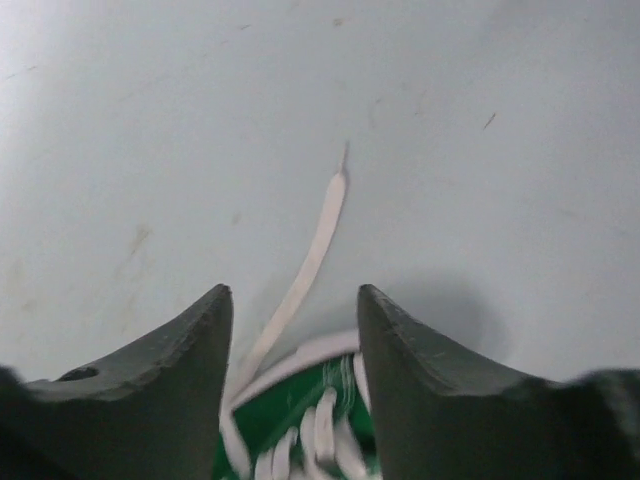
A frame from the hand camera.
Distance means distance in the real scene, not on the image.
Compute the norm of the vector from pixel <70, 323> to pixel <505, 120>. around 334mm
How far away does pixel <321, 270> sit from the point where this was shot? around 282mm
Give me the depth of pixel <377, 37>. around 249mm
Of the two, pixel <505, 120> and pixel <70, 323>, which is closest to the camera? pixel <505, 120>
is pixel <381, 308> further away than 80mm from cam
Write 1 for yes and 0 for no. 1
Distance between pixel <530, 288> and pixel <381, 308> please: around 184mm
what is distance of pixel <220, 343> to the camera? around 117mm
